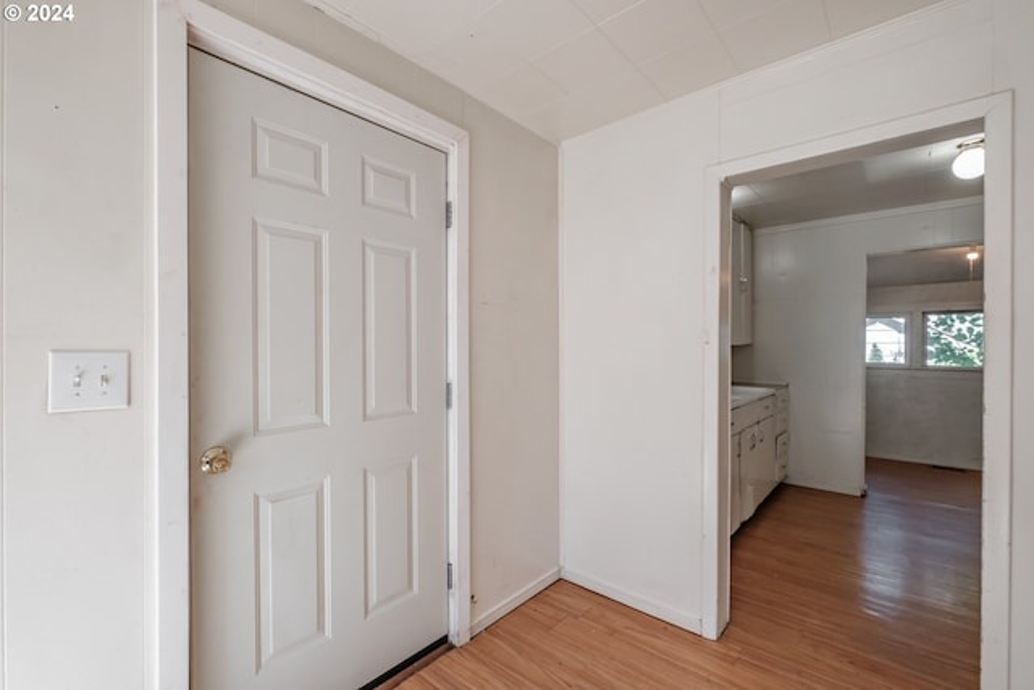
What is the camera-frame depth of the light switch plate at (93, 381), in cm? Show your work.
Opposite edges: (47, 381), (130, 382)
Real size across the view ≈ 20.0 cm
Apparent size = √((130 − 47)² + (382 − 381)²) = 83 px
Focal length ≈ 440 px
Distance from the camera = focal length × real size / apparent size = 440 × 20.0 / 83 = 106.0 cm
